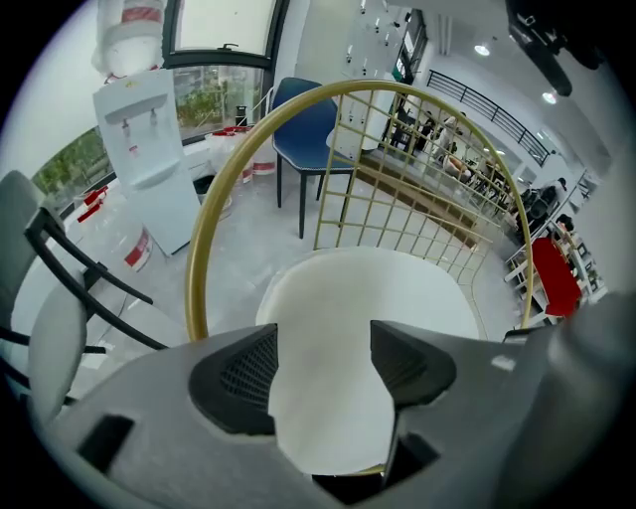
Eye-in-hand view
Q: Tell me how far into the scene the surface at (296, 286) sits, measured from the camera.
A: approximately 15.5 cm
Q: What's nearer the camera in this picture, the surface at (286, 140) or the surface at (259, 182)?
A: the surface at (286, 140)
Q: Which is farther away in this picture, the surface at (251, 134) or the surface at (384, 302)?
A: the surface at (384, 302)
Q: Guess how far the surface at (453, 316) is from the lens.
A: approximately 21.6 cm
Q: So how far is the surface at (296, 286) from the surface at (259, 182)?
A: approximately 114.9 cm
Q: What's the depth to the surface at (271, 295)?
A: approximately 14.2 cm
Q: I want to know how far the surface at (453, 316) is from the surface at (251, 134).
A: approximately 38.0 cm
